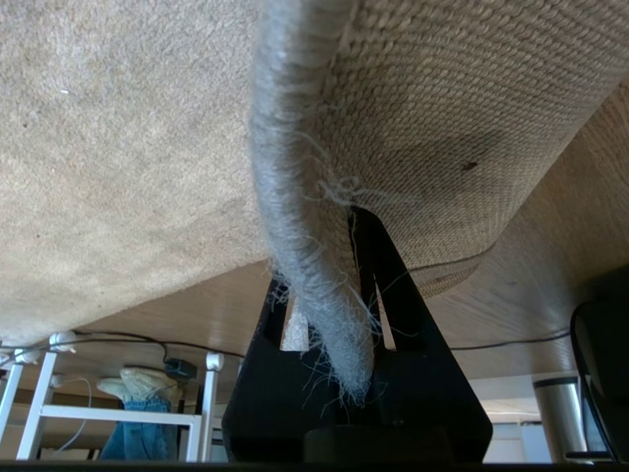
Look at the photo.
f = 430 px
which farther the point at [625, 103] or the point at [54, 185]	The point at [54, 185].
dist the point at [610, 122] to the point at [207, 121]	314 millimeters.
Distance (the point at [54, 185], the point at [189, 221])	130 millimeters.
which nearer the point at [610, 122] or the point at [189, 221]	The point at [610, 122].
the point at [76, 149] z distance from camera	341 millimeters.
nearer to lens (the point at [212, 177] / the point at [207, 121])	The point at [207, 121].
line length the point at [212, 177] to the point at [76, 149]	113 millimeters.
